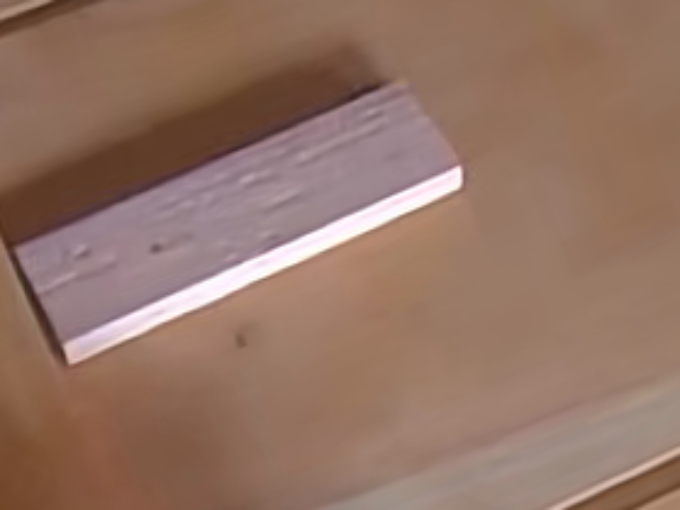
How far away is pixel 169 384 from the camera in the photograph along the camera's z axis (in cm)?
48.1

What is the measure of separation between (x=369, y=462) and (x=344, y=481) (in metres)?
0.010

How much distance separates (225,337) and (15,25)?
162 millimetres

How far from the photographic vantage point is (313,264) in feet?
1.655

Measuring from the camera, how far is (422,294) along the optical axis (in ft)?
1.644

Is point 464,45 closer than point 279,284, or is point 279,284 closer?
point 279,284

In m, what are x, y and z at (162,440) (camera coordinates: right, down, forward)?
(-0.059, 0.061, 0.471)

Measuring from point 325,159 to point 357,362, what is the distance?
7.5 cm

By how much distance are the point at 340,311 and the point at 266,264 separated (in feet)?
0.098

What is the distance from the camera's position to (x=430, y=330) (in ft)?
1.625

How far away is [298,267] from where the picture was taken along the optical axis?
0.503 m

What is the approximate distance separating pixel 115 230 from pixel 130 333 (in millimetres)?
37

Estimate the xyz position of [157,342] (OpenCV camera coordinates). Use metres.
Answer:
(-0.063, 0.030, 0.488)

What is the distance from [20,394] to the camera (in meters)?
0.473

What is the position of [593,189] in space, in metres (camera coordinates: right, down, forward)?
(0.091, -0.024, 0.522)

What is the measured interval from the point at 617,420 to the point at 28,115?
0.240 metres

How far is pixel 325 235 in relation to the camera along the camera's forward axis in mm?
502

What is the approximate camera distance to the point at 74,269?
486 mm

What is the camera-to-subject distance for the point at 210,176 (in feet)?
1.665

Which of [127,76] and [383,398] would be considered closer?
[383,398]

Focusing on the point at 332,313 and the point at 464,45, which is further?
the point at 464,45
